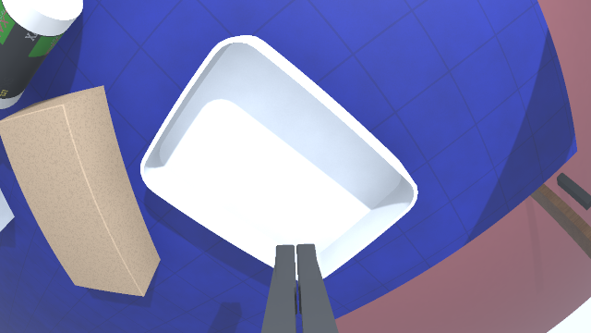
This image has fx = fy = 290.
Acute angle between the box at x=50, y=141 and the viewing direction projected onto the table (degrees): 2°
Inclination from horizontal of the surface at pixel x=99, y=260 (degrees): 0°
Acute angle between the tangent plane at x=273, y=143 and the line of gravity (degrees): 90°
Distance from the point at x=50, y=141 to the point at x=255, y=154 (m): 0.145 m
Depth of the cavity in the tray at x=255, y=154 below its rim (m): 0.027 m
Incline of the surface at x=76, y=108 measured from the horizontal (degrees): 90°
